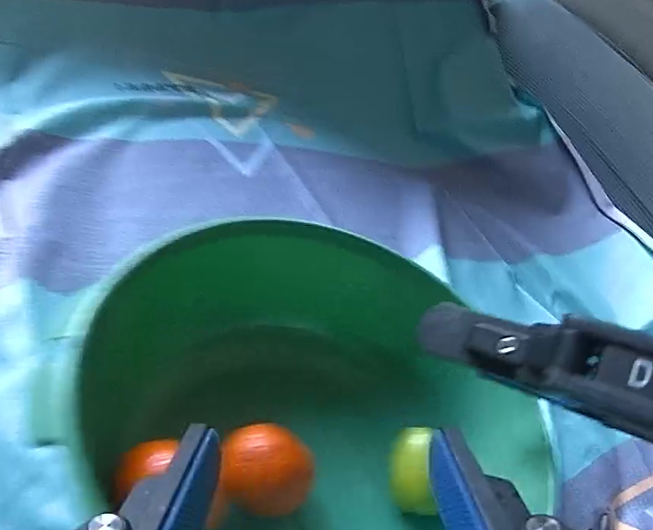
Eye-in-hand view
Tell me how far into the scene the spot at pixel (179, 76) sits, measured from the camera. Use inches. Return JSON. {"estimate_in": 18.9}
Depth estimate for the spot at pixel (489, 508), please. Use inches. Return JSON. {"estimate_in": 3.0}
Which one is farther, camera-wise: the spot at pixel (361, 444) or the spot at pixel (645, 134)? Return JSON. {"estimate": "spot at pixel (645, 134)"}
What distance separates the spot at pixel (609, 445) from the camera in inches? Return JSON. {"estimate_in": 13.7}
Depth reading at the spot at pixel (361, 511) in inches? Return JSON. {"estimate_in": 8.4}
Estimate the distance that separates the spot at pixel (179, 76) and the spot at pixel (167, 209). Use inches. Return JSON. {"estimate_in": 9.4}
From this vantage point, how far off is the spot at pixel (167, 209) in inches? Return JSON. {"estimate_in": 12.7}
